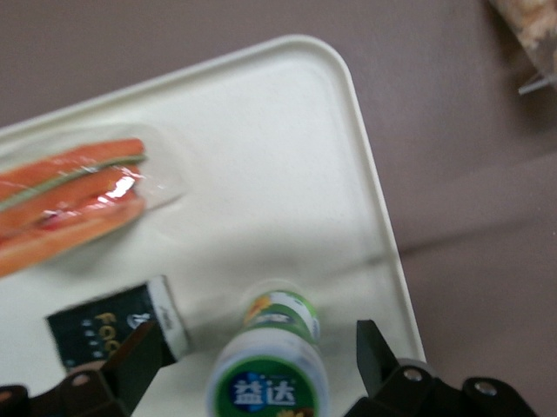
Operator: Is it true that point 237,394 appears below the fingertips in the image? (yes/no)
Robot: Yes.
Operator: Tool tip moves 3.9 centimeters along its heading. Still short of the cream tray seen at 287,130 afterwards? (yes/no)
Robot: Yes
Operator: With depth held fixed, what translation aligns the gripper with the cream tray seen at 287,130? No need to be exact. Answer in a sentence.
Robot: You'd go 1 centimeter to the right and 10 centimeters up.
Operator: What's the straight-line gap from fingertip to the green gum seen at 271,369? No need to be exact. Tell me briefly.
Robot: 2 centimeters away.
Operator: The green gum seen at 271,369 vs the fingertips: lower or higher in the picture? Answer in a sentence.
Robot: In the picture, the green gum seen at 271,369 appears lower than the fingertips.
